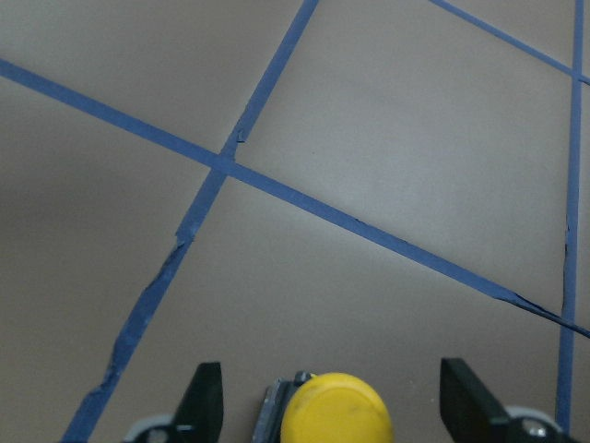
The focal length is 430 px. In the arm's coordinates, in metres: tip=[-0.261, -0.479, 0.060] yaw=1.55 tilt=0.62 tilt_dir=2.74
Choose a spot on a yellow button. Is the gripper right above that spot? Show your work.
Yellow button: at (335, 408)
Going straight down, the gripper lands at: (293, 390)
Gap right in the picture ≈ -0.007 m (as if seen from straight overhead; perspective puts the point's pixel right of the landing spot)
Gap up in the picture ≈ -0.012 m
Picture right, in the arm's axes = (cos(yaw), sin(yaw)) = (cos(1.55), sin(1.55)) = (0.021, 1.000)
Picture up, in the arm's axes = (-sin(yaw), cos(yaw)) = (-1.000, 0.021)
Move = gap right × picture right + gap up × picture up = -0.007 × (0.021, 1.000) + (-0.012) × (-1.000, 0.021) = (0.012, -0.007) m
New position = tip + move = (-0.261, -0.479) + (0.012, -0.007) = (-0.249, -0.486) m
Length of the move = √(0.012² + (-0.007)²) = 0.014 m
Lined up (within 0.02 m)? 0.014 < 0.02, so yes
